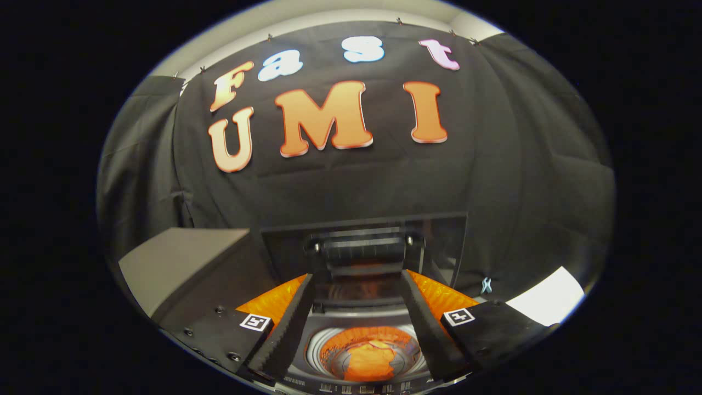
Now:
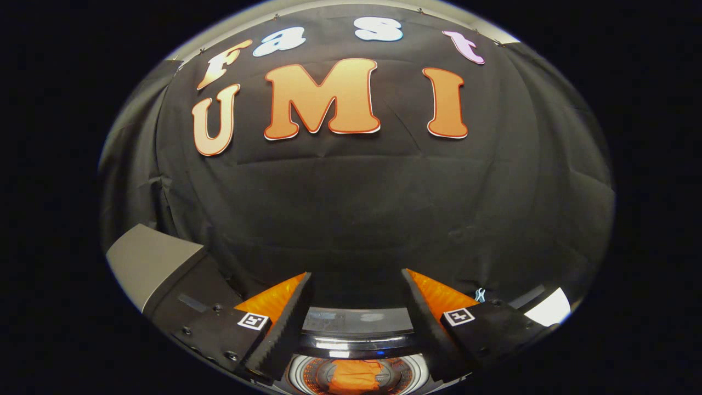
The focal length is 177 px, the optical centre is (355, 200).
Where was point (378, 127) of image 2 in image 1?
[371, 140]
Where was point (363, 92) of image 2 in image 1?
[356, 111]
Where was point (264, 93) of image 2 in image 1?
[275, 116]
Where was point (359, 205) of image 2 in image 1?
[362, 204]
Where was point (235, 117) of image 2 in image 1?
[252, 137]
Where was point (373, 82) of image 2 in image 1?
[363, 101]
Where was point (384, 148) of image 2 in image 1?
[378, 156]
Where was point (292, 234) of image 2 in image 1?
[308, 233]
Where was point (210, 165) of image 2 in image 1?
[232, 180]
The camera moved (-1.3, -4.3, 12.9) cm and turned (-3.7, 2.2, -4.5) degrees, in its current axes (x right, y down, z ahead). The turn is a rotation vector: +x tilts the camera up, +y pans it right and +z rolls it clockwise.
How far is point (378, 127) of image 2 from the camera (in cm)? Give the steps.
Same point in image 1: (371, 140)
Lens distortion: too large to triangulate
Depth by eye: about 49.9 cm
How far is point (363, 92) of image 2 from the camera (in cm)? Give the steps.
Same point in image 1: (356, 111)
Lens distortion: too large to triangulate
Depth by eye: about 45.7 cm
